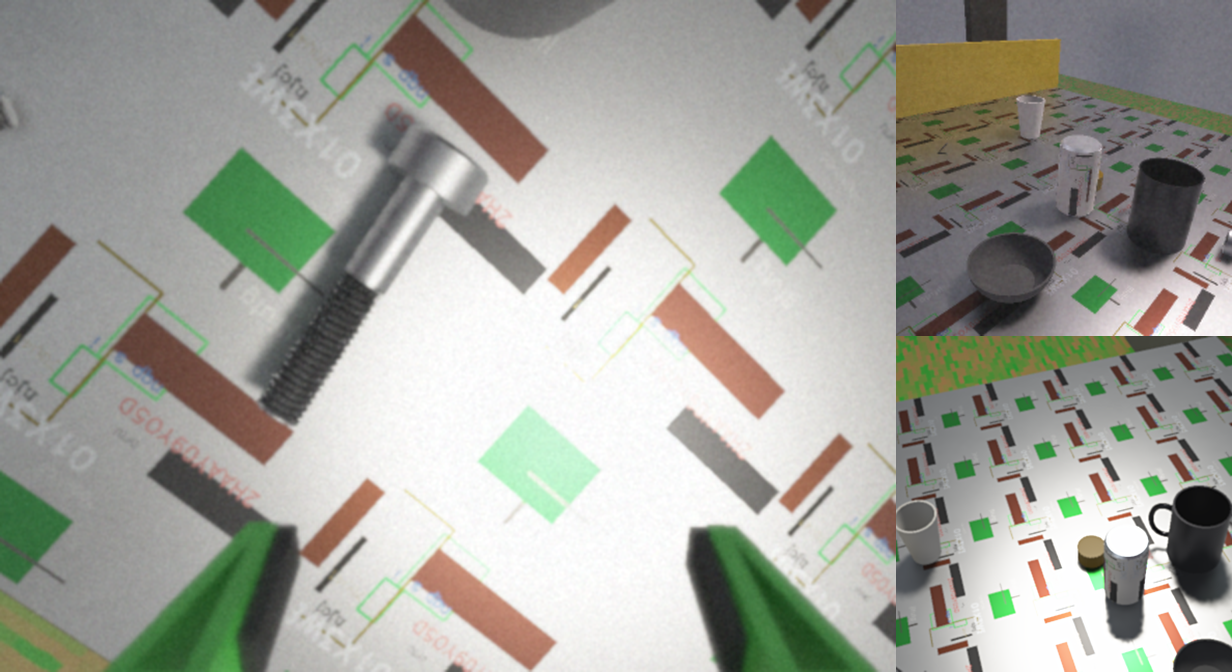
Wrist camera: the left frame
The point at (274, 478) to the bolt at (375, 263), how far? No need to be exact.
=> about 4 in
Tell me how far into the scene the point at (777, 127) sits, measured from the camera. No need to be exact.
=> about 16 in
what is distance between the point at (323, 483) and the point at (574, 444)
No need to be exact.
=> about 5 in
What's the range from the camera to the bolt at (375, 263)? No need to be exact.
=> about 14 in
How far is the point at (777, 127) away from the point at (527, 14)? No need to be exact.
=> about 6 in
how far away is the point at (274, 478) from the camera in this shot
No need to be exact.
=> about 15 in
